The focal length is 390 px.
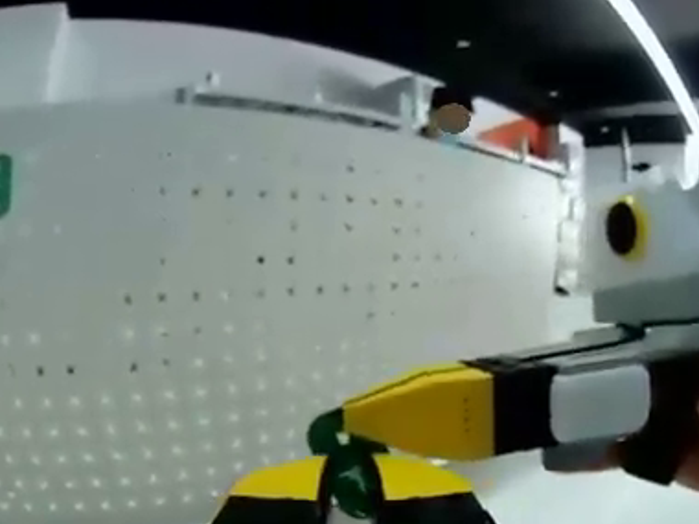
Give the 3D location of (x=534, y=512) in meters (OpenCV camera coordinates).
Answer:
(0.198, 0.263, 0.318)

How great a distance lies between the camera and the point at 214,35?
2.38 meters

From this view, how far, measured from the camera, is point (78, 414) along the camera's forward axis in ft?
0.75

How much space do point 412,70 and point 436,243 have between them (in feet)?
10.81

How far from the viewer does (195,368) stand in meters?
0.28

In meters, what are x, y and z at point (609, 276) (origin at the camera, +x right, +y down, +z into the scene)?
(0.116, 0.006, 0.146)

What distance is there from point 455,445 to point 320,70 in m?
3.13

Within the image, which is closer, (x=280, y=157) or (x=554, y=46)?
(x=280, y=157)

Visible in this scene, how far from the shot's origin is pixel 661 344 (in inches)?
3.85

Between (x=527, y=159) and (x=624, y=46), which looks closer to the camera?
(x=624, y=46)

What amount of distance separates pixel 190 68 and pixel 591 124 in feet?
15.29

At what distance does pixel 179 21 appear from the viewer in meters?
2.19

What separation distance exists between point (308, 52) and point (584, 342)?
312.0 cm

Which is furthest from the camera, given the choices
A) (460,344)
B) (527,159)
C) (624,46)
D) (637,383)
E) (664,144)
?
(664,144)

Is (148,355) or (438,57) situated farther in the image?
(438,57)

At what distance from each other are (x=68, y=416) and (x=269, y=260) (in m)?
0.21

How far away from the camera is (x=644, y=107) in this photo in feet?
11.26

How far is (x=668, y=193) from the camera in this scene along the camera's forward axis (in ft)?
0.38

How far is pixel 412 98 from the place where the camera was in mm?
2714

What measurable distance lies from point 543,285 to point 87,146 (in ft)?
1.79

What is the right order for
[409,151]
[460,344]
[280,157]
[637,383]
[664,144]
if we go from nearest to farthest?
[637,383]
[280,157]
[409,151]
[460,344]
[664,144]

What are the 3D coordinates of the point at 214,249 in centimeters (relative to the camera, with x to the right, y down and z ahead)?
(-10.0, -1.0, 27.6)

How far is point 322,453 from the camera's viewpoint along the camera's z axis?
0.12 m
